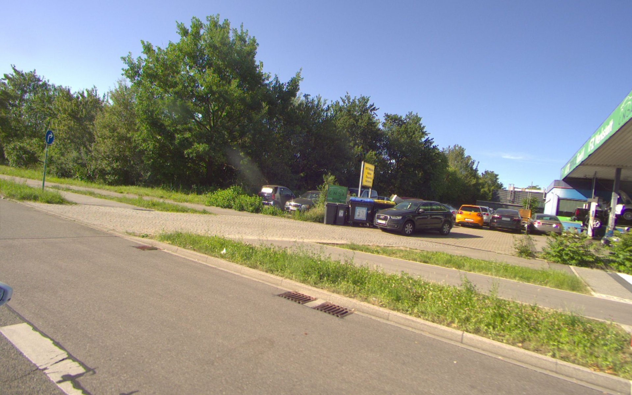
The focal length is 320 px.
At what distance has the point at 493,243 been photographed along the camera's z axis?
47.7 feet

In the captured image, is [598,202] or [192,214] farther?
[598,202]

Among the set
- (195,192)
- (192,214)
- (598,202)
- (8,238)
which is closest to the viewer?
(8,238)

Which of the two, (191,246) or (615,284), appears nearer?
(191,246)

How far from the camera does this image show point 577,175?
994 inches

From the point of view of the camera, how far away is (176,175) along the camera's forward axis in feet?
76.7

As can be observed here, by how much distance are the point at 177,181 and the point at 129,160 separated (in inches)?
154

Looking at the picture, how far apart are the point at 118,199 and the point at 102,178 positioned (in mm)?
9434

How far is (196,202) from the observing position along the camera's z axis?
19.3m

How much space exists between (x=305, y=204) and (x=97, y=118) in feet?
56.0

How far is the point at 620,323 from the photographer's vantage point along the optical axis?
5.28m

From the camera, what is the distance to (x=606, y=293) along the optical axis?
7.47 m

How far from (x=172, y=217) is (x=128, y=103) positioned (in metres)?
15.2

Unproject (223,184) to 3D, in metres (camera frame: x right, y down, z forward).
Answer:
(-7.88, -1.75, 27.23)

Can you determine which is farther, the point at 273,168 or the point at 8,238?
the point at 273,168

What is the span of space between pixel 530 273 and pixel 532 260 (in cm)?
322

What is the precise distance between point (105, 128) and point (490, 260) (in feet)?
82.8

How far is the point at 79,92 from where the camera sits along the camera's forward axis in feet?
91.9

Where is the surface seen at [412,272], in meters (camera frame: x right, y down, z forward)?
(2.19, 1.46, 7.51)

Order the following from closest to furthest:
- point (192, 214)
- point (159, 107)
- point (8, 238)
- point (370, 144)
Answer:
point (8, 238) < point (192, 214) < point (159, 107) < point (370, 144)

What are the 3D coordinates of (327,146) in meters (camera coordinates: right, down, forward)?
(0.84, -4.98, 28.22)

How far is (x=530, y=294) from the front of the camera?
21.9 feet

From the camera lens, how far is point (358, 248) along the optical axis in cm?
1007
